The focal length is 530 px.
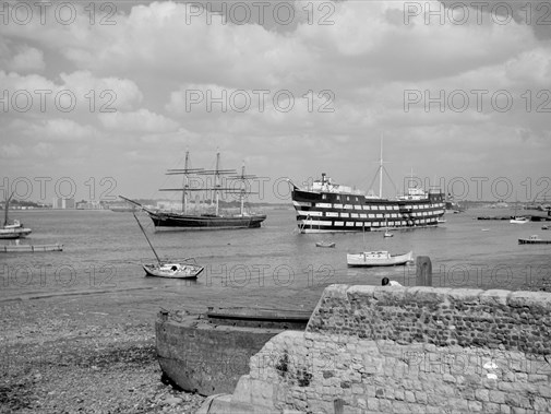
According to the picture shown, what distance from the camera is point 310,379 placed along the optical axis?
9.43 metres

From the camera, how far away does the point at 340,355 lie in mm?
9202

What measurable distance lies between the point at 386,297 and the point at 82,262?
49.4 m

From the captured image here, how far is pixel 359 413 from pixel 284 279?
30.4 meters

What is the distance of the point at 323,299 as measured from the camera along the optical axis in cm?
955

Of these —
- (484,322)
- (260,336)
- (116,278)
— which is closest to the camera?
(484,322)

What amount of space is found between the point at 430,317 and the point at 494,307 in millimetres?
1026

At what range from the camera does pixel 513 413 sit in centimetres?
765

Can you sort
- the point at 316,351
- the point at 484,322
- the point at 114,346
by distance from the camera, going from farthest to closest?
the point at 114,346
the point at 316,351
the point at 484,322

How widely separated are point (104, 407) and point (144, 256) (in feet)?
158

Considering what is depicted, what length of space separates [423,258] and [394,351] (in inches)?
120

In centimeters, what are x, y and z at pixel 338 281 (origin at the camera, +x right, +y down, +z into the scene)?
(453, 531, 3765)

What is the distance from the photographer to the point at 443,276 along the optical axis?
36.9 metres

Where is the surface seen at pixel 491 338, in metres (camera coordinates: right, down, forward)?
(3.30, 2.00, 7.97)

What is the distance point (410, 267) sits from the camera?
44.7 m

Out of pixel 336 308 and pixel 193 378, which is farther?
pixel 193 378

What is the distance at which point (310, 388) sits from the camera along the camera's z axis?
9414 millimetres

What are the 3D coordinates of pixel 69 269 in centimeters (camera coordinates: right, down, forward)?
(-1828, 553, 4752)

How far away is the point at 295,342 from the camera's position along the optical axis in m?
9.70

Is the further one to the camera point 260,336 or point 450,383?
point 260,336

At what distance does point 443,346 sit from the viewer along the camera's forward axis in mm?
8371

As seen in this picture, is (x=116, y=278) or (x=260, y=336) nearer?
(x=260, y=336)

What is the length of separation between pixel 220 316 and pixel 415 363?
22.2 ft
